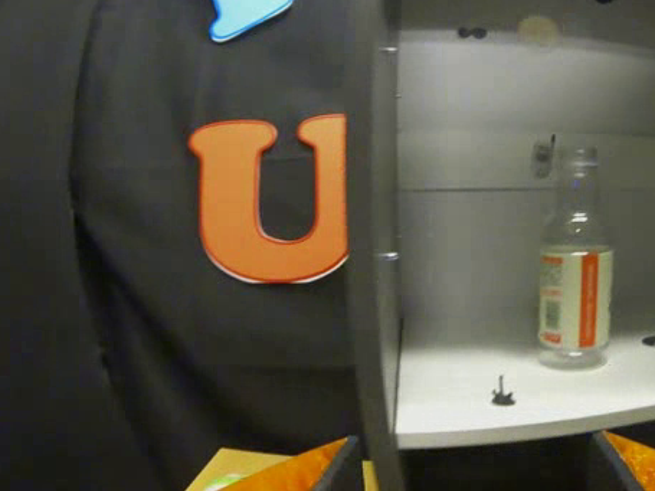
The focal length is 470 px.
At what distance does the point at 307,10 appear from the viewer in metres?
0.76

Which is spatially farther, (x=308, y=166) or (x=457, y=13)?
(x=308, y=166)

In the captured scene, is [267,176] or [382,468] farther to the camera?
[267,176]

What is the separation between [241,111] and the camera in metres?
0.77

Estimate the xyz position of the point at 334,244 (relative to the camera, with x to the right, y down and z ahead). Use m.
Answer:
(0.011, -0.002, 0.733)

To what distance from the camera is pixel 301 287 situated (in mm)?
752

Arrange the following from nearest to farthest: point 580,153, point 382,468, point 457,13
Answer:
point 382,468 < point 580,153 < point 457,13

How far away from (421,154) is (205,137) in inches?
17.37

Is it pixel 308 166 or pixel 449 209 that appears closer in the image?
pixel 449 209

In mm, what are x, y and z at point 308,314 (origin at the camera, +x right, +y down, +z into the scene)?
(-34, 127, 755)

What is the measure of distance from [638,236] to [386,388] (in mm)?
400

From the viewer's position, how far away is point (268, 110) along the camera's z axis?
76.0 centimetres

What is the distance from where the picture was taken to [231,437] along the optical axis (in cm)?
83.2

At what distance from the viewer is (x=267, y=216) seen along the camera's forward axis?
758 millimetres

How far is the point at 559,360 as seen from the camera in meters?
0.33

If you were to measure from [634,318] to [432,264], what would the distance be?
0.24 m

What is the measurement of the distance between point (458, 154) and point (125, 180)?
614 mm

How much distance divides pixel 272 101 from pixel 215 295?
0.38 meters

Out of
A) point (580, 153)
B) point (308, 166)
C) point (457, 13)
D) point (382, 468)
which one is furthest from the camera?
point (308, 166)

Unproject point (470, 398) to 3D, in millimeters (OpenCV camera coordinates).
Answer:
(96, 126, 303)

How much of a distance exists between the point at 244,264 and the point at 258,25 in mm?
489

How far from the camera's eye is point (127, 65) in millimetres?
806

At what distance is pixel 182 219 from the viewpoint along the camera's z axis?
789 mm
